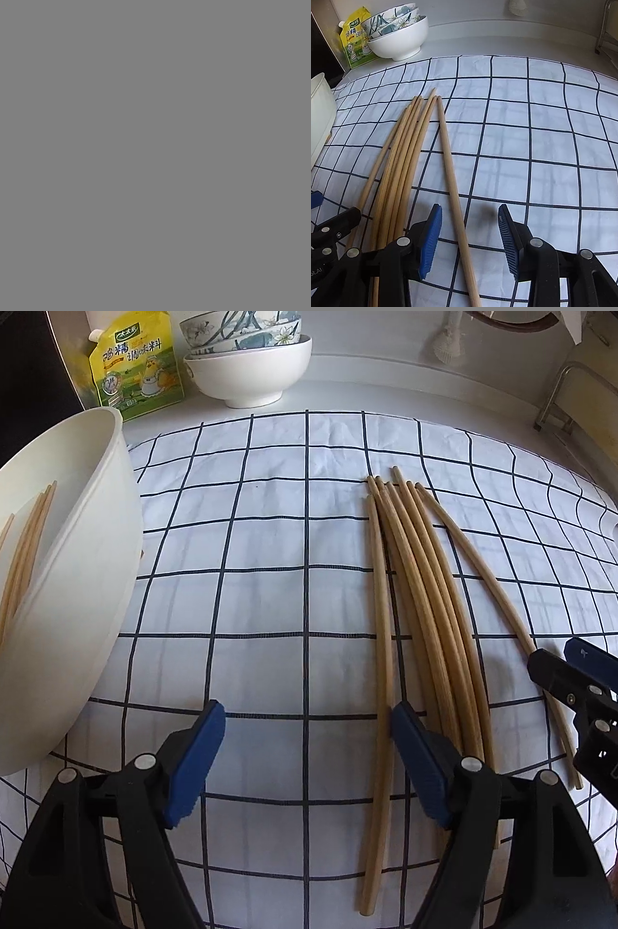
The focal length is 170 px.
Prompt: Is the point at 380,104 more in the foreground than the cloth at pixel 552,147?
Response: no

Prompt: The lone chopstick at pixel 453,192 and the point at 481,112: which is further from the camera? Tell me briefly.
Response: The point at 481,112 is more distant.

Prompt: Can you tell how far the point at 448,137 is from the camera (centimetres)? Round it. Tell me briefly.
Response: The camera is 17 cm from the point at 448,137.

Prompt: Calculate the distance from the lone chopstick at pixel 453,192 to the point at 363,214. (in centimetres) Round it. Tell me briefly.
Response: It comes to 10 cm.

Prompt: Find the depth of the point at 363,214. (in centimetres) Round it. Tell me briefly.
Response: I'd estimate 14 cm.

Prompt: Work out whether the point at 490,252 or the point at 444,146 is the more distant one. Tell me briefly.
Response: The point at 444,146, by depth.

Prompt: Work out how far the point at 484,148 is from the camera's viewpoint. (in centimetres) Round it. Tell me briefly.
Response: Somewhere near 16 cm.

Prompt: In three-dimensional space, how far apart are the point at 490,252 and the cloth at pixel 552,147 (centimetres)? Round it. Tell me briefly.
Response: I get 11 cm.

